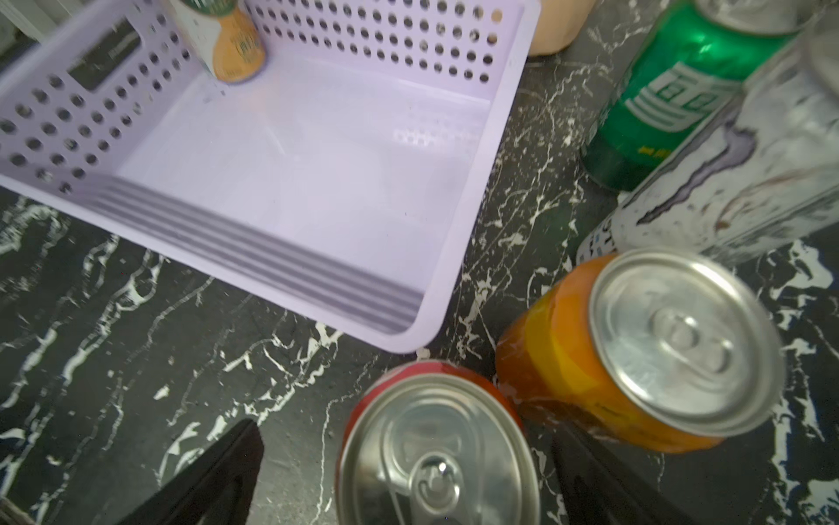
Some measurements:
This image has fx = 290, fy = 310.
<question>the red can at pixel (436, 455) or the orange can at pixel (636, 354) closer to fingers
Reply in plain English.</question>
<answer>That's the red can.</answer>
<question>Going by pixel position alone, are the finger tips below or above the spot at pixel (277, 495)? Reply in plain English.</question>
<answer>The finger tips appear above the spot at pixel (277, 495) in the photo.</answer>
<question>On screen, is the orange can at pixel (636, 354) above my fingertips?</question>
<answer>Yes.</answer>
